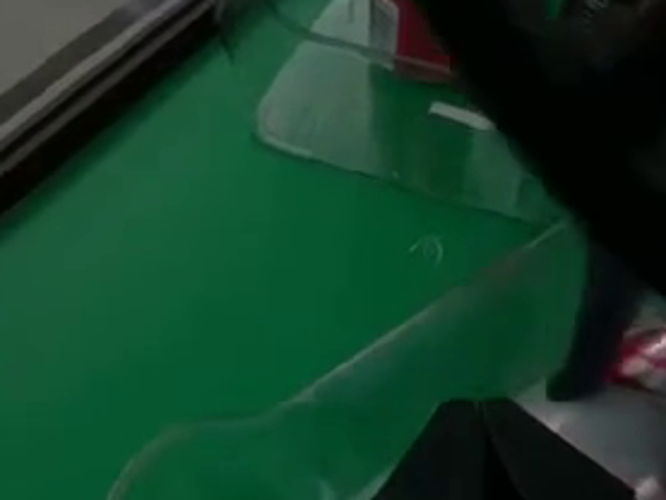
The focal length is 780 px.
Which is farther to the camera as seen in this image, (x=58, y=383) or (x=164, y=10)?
(x=164, y=10)

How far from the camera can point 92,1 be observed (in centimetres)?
199.4

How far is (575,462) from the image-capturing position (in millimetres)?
80

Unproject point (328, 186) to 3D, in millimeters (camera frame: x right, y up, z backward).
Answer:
(-2, 32, -407)

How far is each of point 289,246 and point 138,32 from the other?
0.570 ft

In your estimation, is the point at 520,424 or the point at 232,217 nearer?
the point at 520,424

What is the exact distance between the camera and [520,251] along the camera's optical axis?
1.230 ft

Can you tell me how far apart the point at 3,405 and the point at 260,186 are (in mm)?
159

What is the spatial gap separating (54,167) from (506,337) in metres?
0.249

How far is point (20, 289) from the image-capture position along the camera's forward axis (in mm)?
375

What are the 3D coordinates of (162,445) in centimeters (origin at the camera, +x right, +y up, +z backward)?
(-7.0, -8.1, -32.2)

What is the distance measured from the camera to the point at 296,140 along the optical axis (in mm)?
428

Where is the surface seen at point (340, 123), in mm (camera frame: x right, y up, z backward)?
(5, 68, -432)

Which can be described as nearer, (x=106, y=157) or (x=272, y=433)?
(x=272, y=433)

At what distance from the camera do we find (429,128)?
42.1 centimetres

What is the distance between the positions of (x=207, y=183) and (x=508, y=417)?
0.332 metres

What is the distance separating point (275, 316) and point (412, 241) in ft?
0.253

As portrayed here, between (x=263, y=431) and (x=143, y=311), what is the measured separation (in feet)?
0.279

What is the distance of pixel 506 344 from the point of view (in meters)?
0.344

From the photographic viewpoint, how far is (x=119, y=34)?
467 millimetres

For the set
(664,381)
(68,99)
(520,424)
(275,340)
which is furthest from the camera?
(68,99)

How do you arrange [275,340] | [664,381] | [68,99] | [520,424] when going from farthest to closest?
[68,99], [275,340], [664,381], [520,424]

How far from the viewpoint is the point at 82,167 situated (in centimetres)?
42.2
